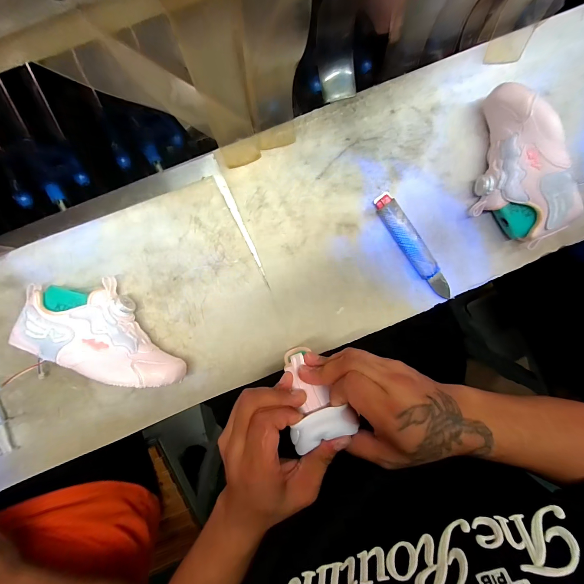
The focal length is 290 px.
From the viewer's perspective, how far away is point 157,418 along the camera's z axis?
1.338 feet

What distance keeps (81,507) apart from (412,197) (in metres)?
0.750

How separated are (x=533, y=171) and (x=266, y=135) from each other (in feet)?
1.032

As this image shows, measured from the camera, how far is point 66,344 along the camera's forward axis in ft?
1.061

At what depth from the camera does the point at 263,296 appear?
38.8 cm

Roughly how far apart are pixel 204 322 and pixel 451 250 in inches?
13.66

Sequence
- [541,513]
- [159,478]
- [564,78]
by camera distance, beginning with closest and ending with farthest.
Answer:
[541,513] < [564,78] < [159,478]

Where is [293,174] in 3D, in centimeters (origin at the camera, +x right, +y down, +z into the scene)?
(0.3, -15.1, 36.6)

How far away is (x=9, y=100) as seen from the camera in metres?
0.385

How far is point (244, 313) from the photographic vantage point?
1.282 feet

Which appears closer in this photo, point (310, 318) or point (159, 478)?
point (310, 318)

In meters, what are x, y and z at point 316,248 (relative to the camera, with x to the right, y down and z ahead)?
(0.033, -0.058, 0.379)

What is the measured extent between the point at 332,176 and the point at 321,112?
0.079 meters

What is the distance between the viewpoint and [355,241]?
37.9 centimetres

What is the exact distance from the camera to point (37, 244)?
370 mm

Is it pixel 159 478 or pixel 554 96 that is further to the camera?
pixel 159 478

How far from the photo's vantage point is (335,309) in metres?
0.394

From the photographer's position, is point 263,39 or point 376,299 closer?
point 263,39

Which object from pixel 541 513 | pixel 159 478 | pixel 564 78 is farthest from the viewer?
pixel 159 478

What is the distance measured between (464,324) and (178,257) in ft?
3.253

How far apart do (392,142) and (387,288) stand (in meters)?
0.189

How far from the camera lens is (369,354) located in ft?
0.934

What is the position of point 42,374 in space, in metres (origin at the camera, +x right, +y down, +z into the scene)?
(-0.309, 0.101, 0.383)
